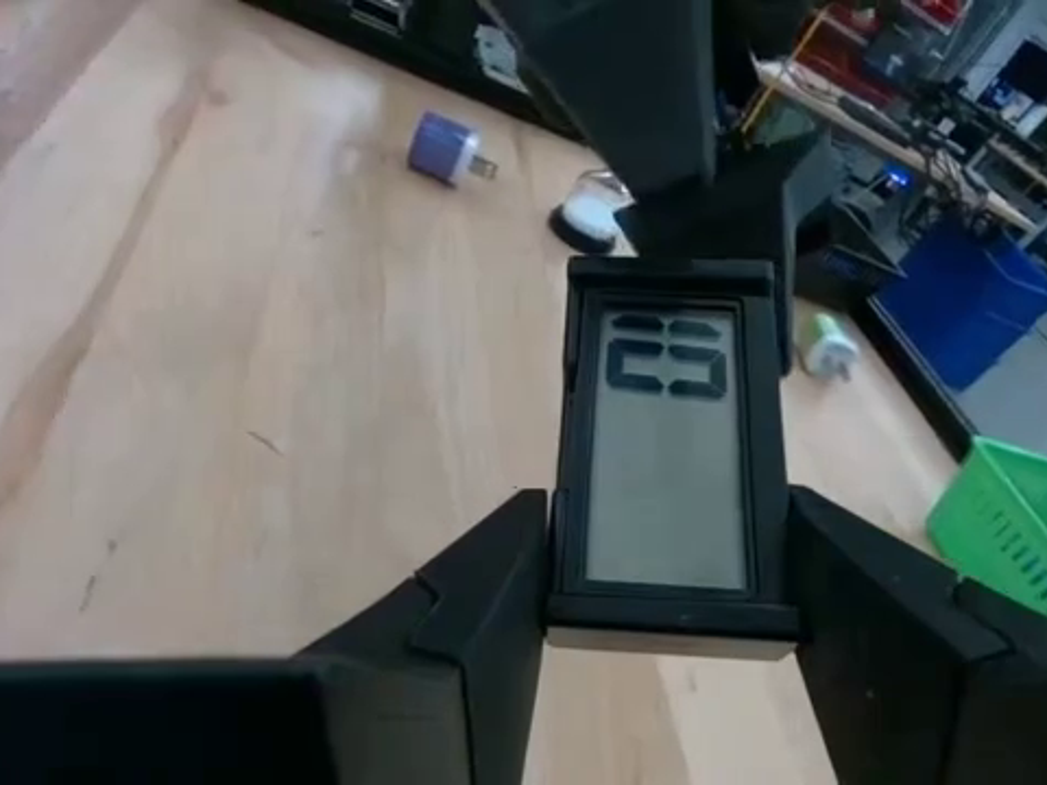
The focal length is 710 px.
Tell me the width of the grey display in the real world. (Unit: centimeters) Roughly is fine. Write numbers in words.
two centimetres
How far does the camera sit from the grey display in centimeters? Roughly is fine. Write numbers in words.
ten centimetres
